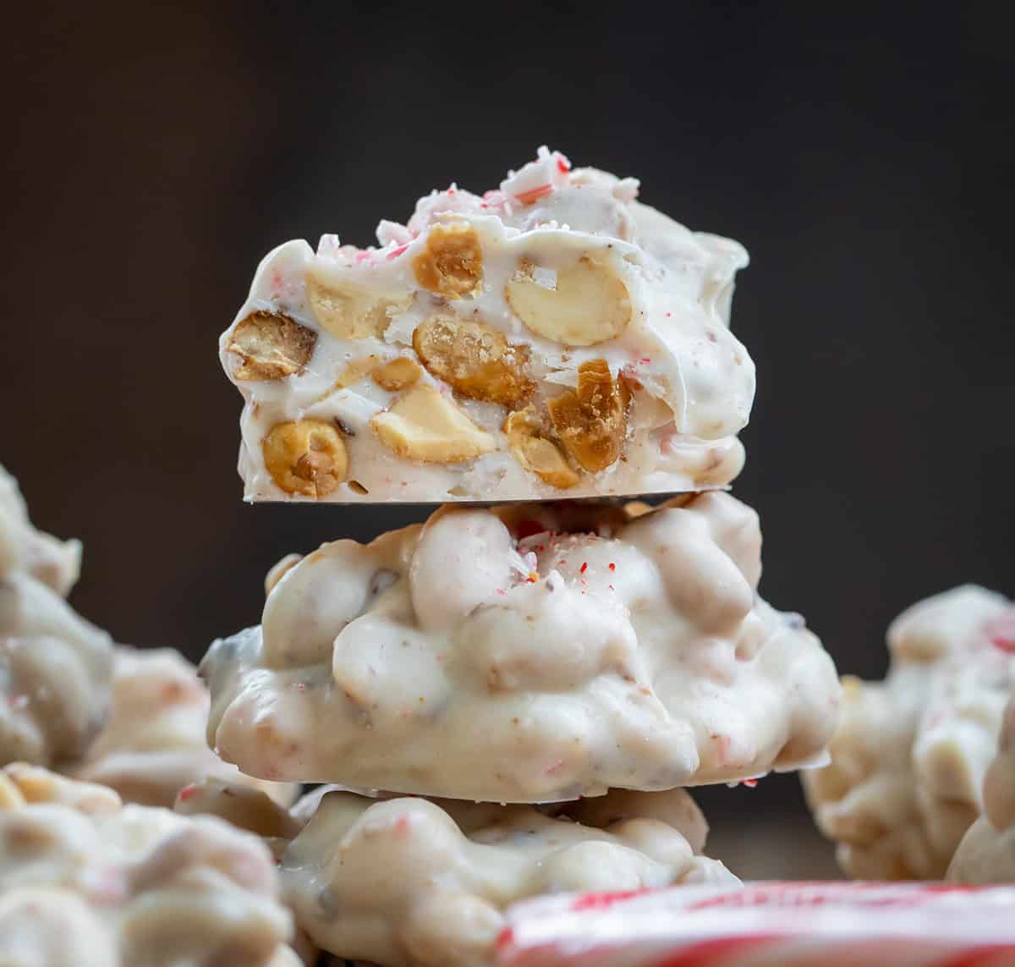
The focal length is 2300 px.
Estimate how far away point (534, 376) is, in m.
0.192
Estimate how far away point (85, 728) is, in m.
0.225
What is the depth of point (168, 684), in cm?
24.4
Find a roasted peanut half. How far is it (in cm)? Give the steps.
Location: (572, 302)
Opposite edges: (504, 294), (630, 308)
Size in pixels = sqrt((630 - 504)^2 + (308 - 294)^2) = 127 px
Actual size: about 1.1 cm
Depth = focal length * actual size / size in pixels = 2300 * 1.1 / 127 = 19.9 cm
